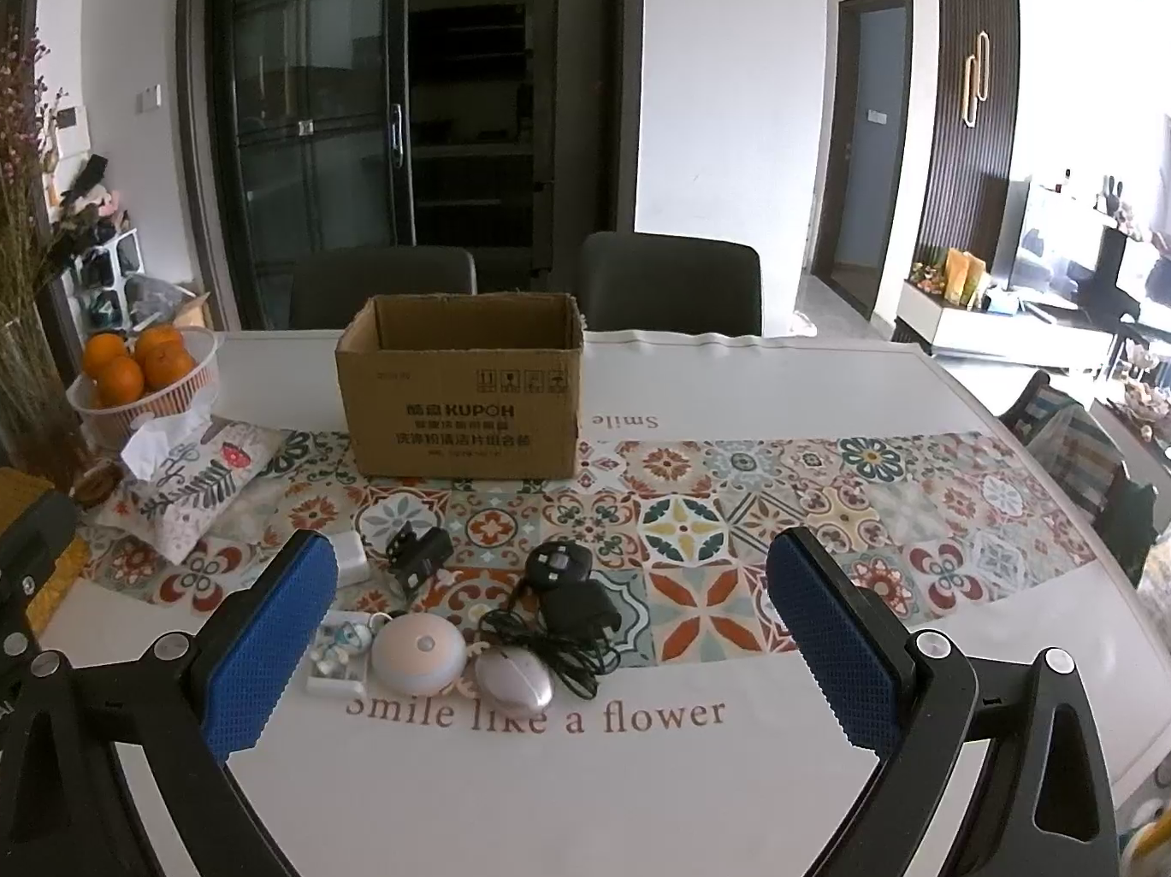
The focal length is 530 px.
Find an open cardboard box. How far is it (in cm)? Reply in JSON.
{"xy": [460, 385], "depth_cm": 48.1}
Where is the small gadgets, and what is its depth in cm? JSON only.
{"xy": [419, 656], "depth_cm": 33.1}
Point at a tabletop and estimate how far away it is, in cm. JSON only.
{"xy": [541, 804], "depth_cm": 26.2}
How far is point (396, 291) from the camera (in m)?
0.907
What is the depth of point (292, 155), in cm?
157.5
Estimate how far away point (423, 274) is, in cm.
90.0
